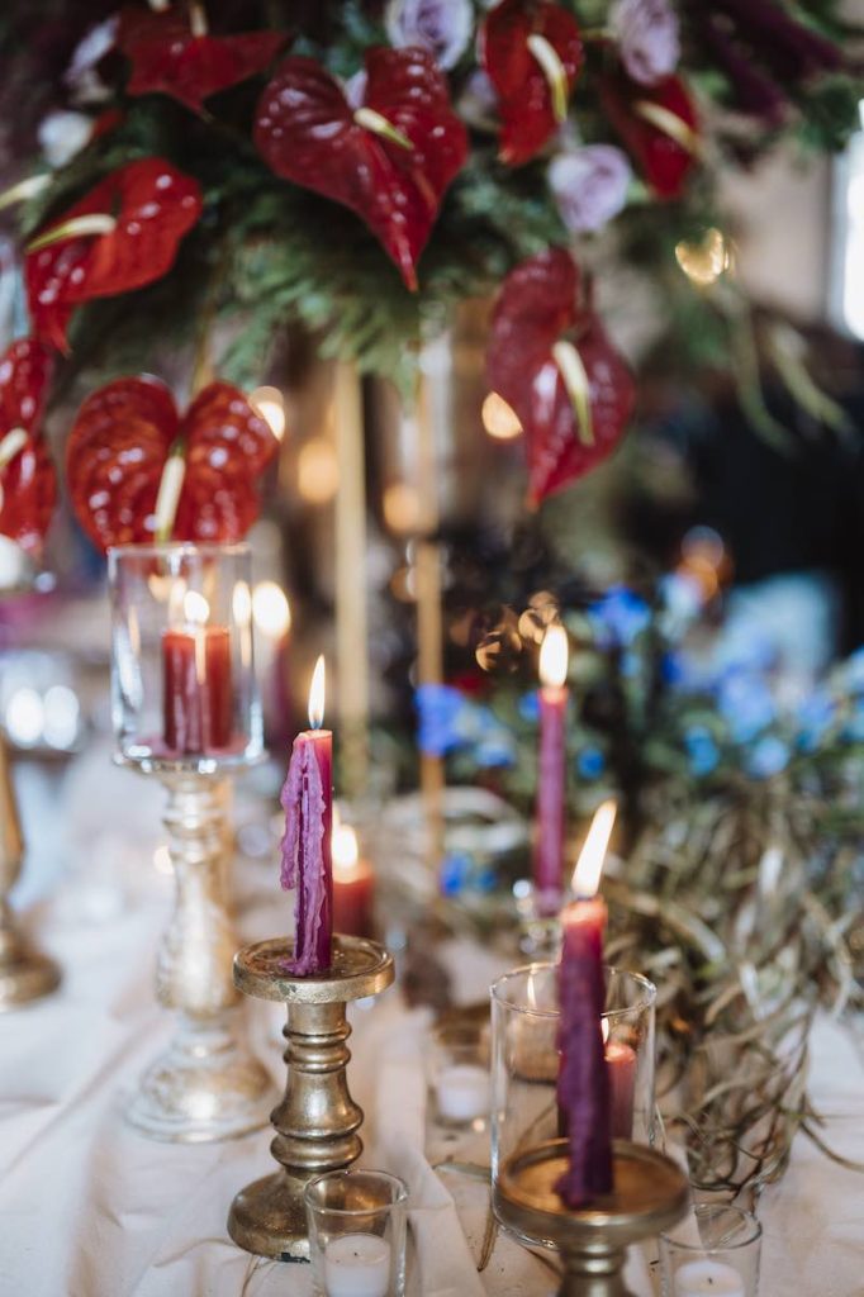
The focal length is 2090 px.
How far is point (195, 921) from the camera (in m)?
1.243
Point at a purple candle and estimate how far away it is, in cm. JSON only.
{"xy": [584, 1027], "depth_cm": 91.9}
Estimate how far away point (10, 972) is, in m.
1.390
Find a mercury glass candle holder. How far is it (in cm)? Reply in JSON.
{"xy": [193, 763], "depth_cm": 119.1}
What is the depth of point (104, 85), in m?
1.417
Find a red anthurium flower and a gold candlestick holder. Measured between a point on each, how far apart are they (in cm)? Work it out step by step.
Red anthurium flower: pixel (556, 373), depth ≈ 133.6 cm
Gold candlestick holder: pixel (199, 983), depth ≈ 123.2 cm
Gap across the image ≈ 43.3 cm
Depth gap = 133.6 - 123.2 = 10.4 cm
Straight-line distance = √(gap across the image² + depth gap²) = √(43.3² + 10.4²) = 44.5 cm
